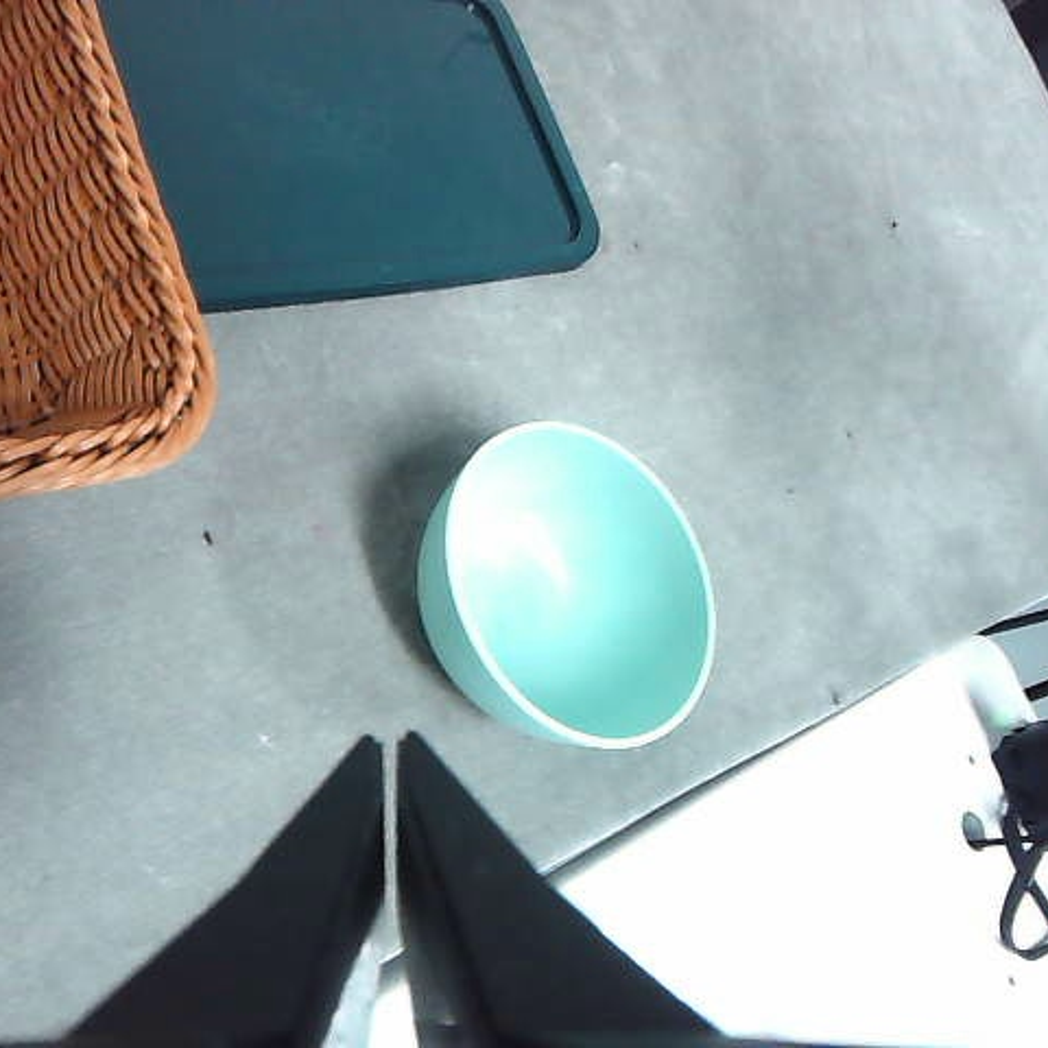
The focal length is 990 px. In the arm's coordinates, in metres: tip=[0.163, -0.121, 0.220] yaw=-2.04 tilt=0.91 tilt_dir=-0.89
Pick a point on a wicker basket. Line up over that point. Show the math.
Wicker basket: pixel (92, 263)
Going straight down, the gripper lands at: (69, 902)
Offset right in the picture ≈ -0.027 m (as if seen from straight overhead; perspective puts the point's pixel right of the landing spot)
Offset up in the picture ≈ 0.185 m
Picture right, in the arm's axes = (cos(yaw), sin(yaw)) = (cos(-2.04), sin(-2.04)) = (-0.452, -0.892)
Picture up, in the arm's axes = (-sin(yaw), cos(yaw)) = (0.892, -0.452)
Move = offset right * picture right + offset up * picture up = -0.027 * (-0.452, -0.892) + 0.185 * (0.892, -0.452) = (0.177, -0.060) m
New position = tip + move = (0.163, -0.121) + (0.177, -0.060) = (0.340, -0.181) m
Distance to move = sqrt(0.177^2 + (-0.060)^2) = 0.187 m
Lined up before moving (within 0.02 m)? 0.187 >= 0.02, so no
